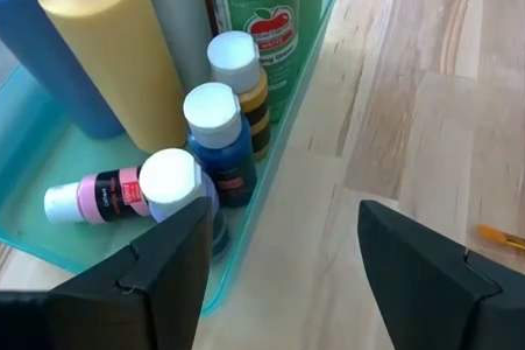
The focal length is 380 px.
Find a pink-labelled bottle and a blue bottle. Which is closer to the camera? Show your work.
Pink-labelled bottle: at (104, 198), depth ≈ 23.4 cm
Blue bottle: at (220, 144), depth ≈ 18.8 cm
Compare the depths: 18.8 < 23.4
Answer: blue bottle
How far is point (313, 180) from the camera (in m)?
0.27
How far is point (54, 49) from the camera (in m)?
0.21
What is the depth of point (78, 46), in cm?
18.4
